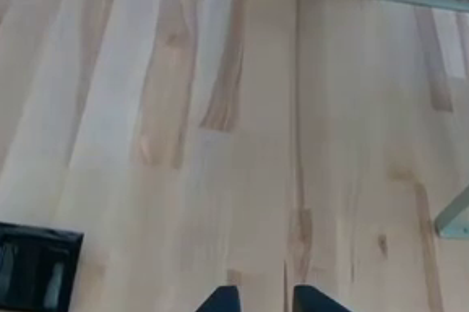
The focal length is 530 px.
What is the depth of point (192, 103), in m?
0.467
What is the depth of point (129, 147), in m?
0.431
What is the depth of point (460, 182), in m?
0.486
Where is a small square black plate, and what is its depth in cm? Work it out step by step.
Location: (23, 283)
Endpoints: (19, 311), (31, 227)
Apparent span = sqrt((31 - 19)**2 + (311 - 227)**2) = 85 px
True span ~ 5.9 cm
Depth = focal length * true span / apparent span = 530 * 5.9 / 85 = 36.8 cm
